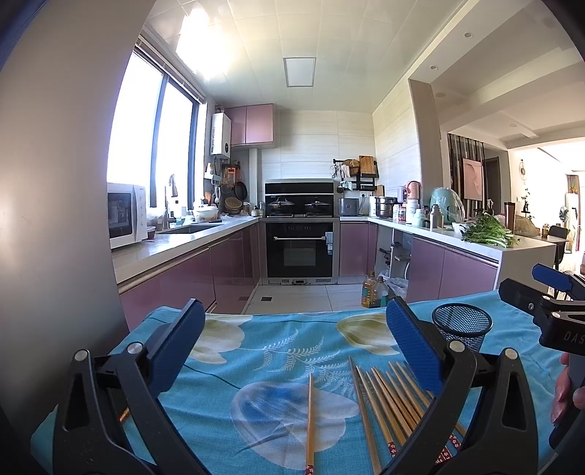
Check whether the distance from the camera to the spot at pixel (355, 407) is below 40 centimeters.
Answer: yes
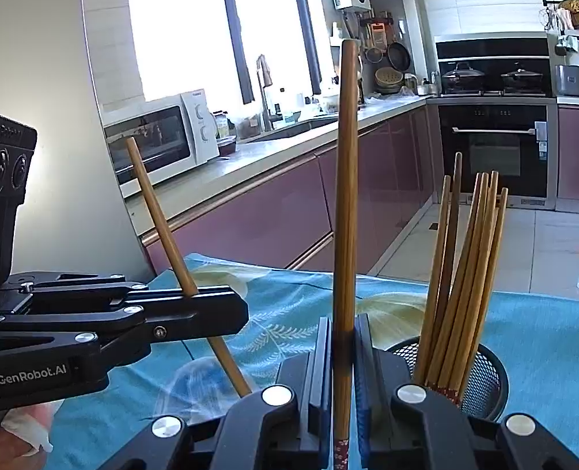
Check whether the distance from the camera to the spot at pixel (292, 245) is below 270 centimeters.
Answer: yes
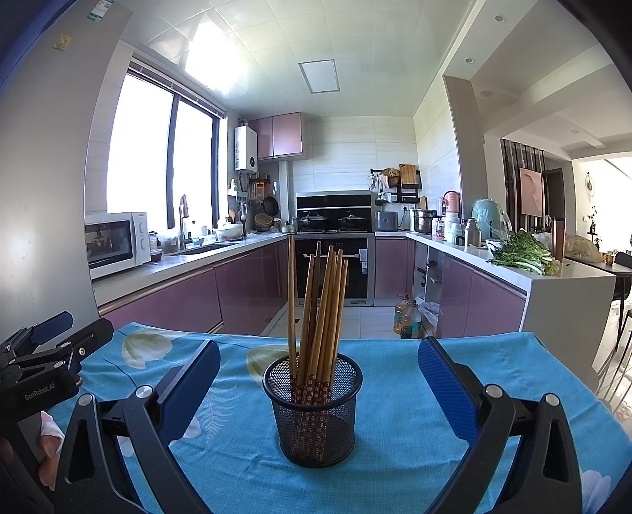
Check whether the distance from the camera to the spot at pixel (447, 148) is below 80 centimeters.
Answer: no
